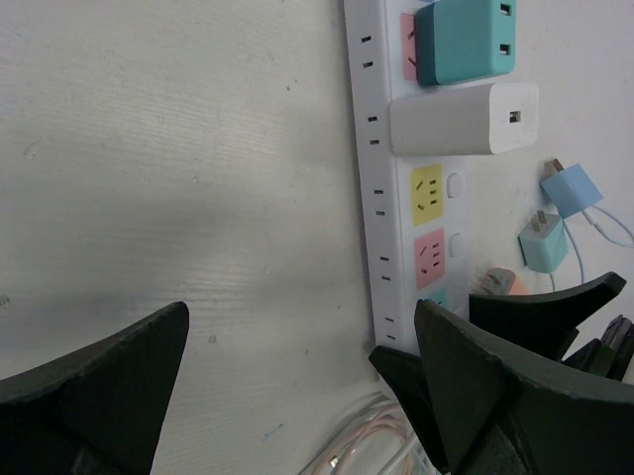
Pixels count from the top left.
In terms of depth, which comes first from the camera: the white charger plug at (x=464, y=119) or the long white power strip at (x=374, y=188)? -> white charger plug
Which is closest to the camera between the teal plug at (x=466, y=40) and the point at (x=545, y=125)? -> teal plug at (x=466, y=40)
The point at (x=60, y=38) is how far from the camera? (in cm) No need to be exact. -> 15
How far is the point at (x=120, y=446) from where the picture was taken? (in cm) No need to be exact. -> 9
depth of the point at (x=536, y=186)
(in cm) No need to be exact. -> 37
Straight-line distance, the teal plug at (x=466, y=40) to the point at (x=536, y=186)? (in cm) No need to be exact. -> 23
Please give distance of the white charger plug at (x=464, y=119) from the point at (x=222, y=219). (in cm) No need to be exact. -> 13
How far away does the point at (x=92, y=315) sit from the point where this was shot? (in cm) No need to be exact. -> 17
